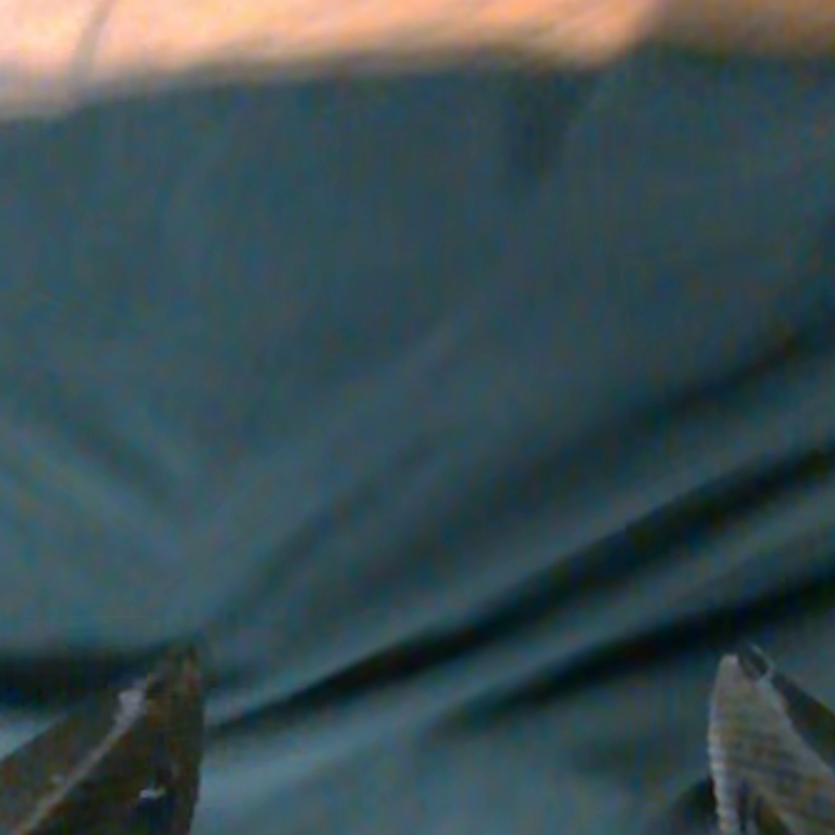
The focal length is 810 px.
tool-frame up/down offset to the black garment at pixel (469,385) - 3 centimeters down
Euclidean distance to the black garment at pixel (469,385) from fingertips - 17 centimeters
